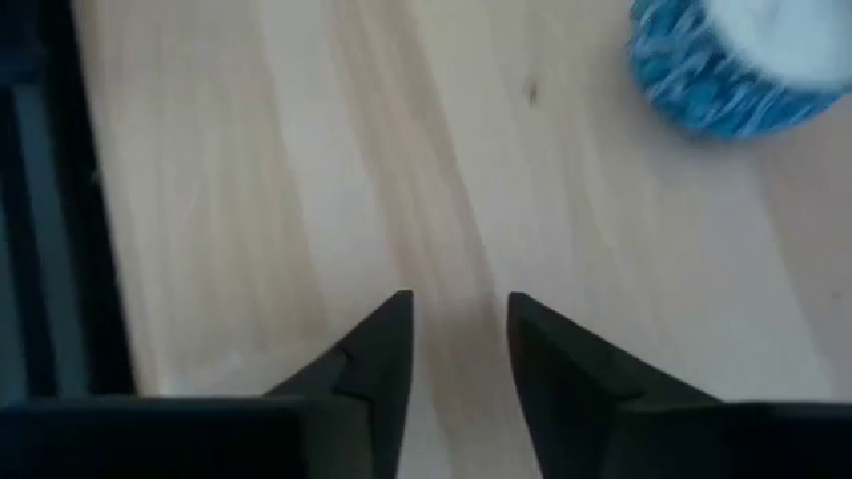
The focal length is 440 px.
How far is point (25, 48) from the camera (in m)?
0.114
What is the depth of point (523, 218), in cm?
12.9
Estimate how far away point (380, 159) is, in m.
0.127
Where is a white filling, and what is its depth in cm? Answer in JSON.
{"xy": [788, 35], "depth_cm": 11.4}
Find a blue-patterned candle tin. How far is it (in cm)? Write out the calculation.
Position in the image: (714, 95)
Endpoints: (634, 28), (795, 124)
Size in the image = √((795 − 634)² + (124 − 28)²) = 187 px
Actual size ≈ 5.0 cm
Distance from the camera = focal length × actual size / size in the image = 440 × 5.0 / 187 = 11.8 cm
